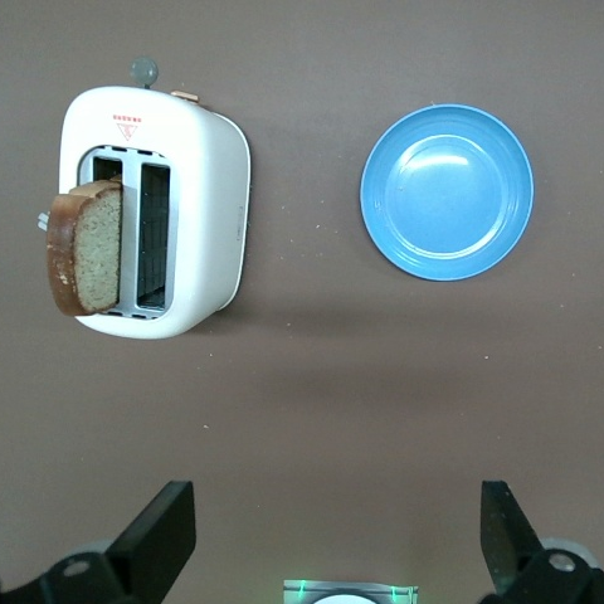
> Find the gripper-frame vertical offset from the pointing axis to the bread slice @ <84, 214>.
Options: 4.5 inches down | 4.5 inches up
4.5 inches up
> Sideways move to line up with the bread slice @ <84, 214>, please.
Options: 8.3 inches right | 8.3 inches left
8.3 inches left
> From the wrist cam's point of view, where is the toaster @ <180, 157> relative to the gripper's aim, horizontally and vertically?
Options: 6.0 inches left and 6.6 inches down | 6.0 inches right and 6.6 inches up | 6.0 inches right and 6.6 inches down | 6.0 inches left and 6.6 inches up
6.0 inches left and 6.6 inches up
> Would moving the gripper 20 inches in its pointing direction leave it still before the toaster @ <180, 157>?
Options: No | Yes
No
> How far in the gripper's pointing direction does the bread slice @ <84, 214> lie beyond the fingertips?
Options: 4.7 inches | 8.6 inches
8.6 inches
